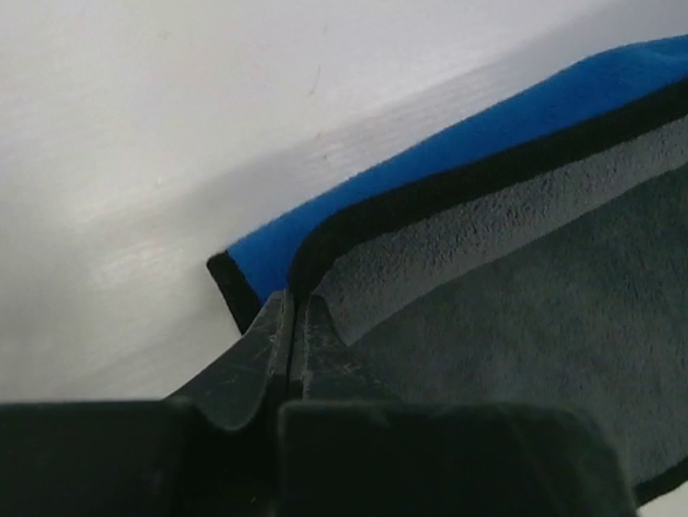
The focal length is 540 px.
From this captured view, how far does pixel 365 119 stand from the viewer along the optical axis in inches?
8.26

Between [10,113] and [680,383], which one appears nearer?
[10,113]

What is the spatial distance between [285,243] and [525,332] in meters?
0.11

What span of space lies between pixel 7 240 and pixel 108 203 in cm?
3.7

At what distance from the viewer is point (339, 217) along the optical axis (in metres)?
0.15

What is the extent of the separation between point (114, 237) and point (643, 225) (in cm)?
21.7

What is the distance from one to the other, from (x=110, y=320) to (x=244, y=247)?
0.190ft

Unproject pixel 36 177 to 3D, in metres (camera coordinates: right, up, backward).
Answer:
(-0.110, 0.029, -0.186)

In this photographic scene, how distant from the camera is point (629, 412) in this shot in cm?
24.0

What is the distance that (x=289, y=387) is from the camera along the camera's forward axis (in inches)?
3.30

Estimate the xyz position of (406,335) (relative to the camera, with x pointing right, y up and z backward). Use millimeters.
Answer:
(24, -30, -215)

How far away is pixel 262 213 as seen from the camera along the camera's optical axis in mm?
204

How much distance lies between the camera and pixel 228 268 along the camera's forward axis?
0.19 meters

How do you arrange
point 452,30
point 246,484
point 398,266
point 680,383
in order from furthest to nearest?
point 680,383 > point 452,30 > point 398,266 > point 246,484

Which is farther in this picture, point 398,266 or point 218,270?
point 218,270

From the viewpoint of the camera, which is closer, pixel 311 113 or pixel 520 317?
pixel 311 113

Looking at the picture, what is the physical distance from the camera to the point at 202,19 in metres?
0.19

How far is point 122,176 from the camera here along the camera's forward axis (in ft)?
0.63

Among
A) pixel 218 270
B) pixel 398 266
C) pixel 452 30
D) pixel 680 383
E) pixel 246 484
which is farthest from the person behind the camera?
pixel 680 383

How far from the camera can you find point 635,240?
0.23 meters

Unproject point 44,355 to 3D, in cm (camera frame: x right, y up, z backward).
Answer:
(-10.9, -3.6, -19.1)

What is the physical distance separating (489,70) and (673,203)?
10.0 centimetres
